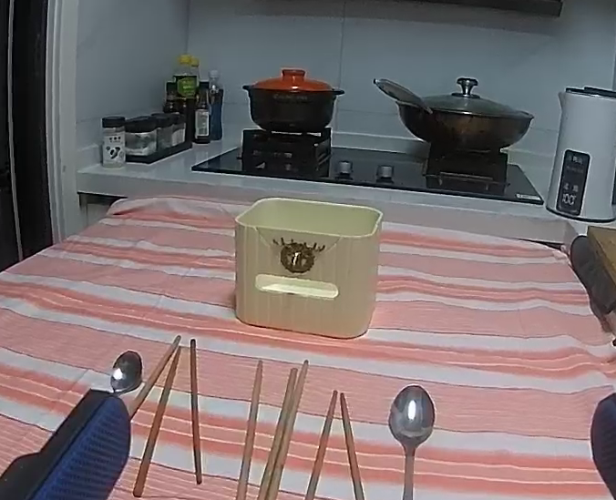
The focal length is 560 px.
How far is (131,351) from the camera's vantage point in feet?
1.790

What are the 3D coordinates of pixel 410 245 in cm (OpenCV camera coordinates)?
(17.6, -0.7, 95.5)

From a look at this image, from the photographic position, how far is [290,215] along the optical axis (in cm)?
74.0

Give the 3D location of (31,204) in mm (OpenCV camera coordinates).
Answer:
(-626, -96, 1152)

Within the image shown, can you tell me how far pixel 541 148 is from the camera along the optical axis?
147.6cm

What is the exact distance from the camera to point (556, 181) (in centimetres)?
98.4

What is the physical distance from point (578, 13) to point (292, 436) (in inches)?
55.49

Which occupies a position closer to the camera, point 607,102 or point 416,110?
point 607,102

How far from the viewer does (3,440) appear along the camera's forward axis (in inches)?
16.65

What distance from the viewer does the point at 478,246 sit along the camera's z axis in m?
0.956

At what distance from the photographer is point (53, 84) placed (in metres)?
1.059

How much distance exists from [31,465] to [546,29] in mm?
1599

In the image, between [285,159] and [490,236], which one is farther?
[285,159]

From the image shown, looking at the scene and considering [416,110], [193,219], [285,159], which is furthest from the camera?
[285,159]

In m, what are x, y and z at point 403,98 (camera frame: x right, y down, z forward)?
(0.183, -0.294, 1.052)

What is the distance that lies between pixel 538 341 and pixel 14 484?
63.7cm

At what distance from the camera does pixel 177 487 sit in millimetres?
398

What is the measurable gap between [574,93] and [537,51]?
1.850ft

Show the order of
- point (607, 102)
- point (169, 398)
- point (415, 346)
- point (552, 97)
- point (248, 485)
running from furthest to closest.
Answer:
point (552, 97)
point (607, 102)
point (415, 346)
point (169, 398)
point (248, 485)

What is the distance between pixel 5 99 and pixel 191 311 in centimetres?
80.6

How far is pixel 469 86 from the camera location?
4.030ft

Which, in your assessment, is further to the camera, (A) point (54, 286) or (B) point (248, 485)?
(A) point (54, 286)

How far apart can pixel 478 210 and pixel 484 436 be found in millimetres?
601
